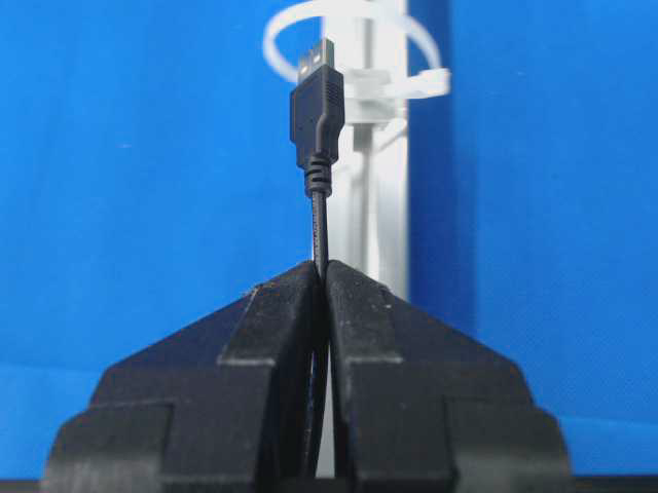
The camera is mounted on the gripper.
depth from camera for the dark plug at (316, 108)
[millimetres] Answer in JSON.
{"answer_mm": 170}
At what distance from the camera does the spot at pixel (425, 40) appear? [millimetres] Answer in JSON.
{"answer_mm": 190}
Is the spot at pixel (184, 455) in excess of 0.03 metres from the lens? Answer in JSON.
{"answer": true}
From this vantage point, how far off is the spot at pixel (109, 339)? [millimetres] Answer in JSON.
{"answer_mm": 224}
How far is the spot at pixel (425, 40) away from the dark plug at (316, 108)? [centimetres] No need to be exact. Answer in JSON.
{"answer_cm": 4}
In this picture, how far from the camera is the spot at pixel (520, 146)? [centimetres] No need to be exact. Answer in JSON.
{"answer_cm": 25}
